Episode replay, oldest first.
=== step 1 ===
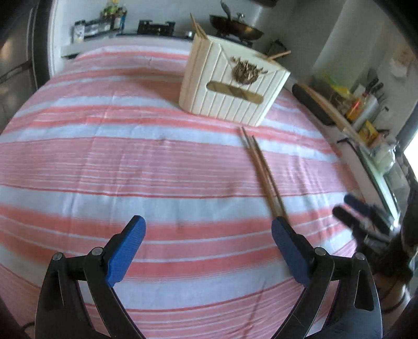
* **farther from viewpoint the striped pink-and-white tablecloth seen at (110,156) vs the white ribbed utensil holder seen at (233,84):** the white ribbed utensil holder
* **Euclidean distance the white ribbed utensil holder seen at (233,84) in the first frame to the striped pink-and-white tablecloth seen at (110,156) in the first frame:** 19.7 cm
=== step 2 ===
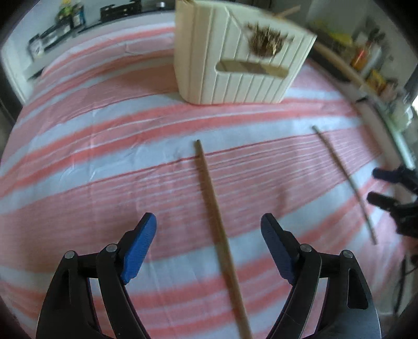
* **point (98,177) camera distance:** 13.4 cm
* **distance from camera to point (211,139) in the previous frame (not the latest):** 23.0 cm
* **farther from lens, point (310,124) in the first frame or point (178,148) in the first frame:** point (310,124) in the first frame
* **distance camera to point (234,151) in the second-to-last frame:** 22.8 cm
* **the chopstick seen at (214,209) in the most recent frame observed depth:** 13.8 cm
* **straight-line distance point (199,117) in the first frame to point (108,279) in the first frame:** 24.7 cm
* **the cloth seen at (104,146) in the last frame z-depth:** 14.8 cm
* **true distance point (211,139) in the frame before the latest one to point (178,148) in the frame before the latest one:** 5.6 cm
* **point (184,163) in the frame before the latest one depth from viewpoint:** 19.0 cm
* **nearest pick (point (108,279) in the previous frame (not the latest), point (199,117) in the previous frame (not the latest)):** point (108,279) in the previous frame (not the latest)
